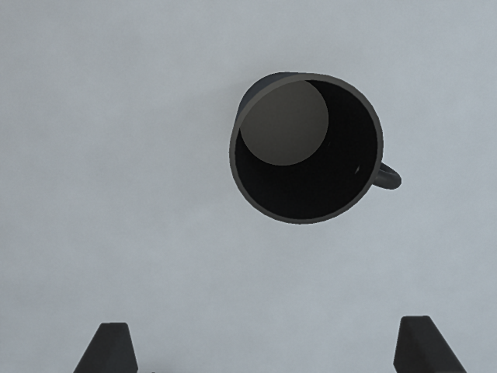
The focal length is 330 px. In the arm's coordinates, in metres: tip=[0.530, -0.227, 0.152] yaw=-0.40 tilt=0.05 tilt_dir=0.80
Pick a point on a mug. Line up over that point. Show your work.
Mug: at (307, 148)
Spot straight below the gripper: (253, 171)
Error right in the picture ≈ 0.048 m
Error up in the picture ≈ 0.021 m
Picture right, in the arm's axes = (cos(yaw), sin(yaw)) = (cos(-0.40), sin(-0.40)) = (0.921, -0.389)
Picture up, in the arm's axes = (-sin(yaw), cos(yaw)) = (0.389, 0.921)
Move = error right * picture right + error up * picture up = 0.048 * (0.921, -0.389) + 0.021 * (0.389, 0.921) = (0.052, 0.001) m
New position = tip + move = (0.530, -0.227) + (0.052, 0.001) = (0.582, -0.226) m
Length of the move = sqrt(0.052^2 + 0.001^2) = 0.052 m
Lined up before the move (within 0.02 m)? 0.052 >= 0.02, so no
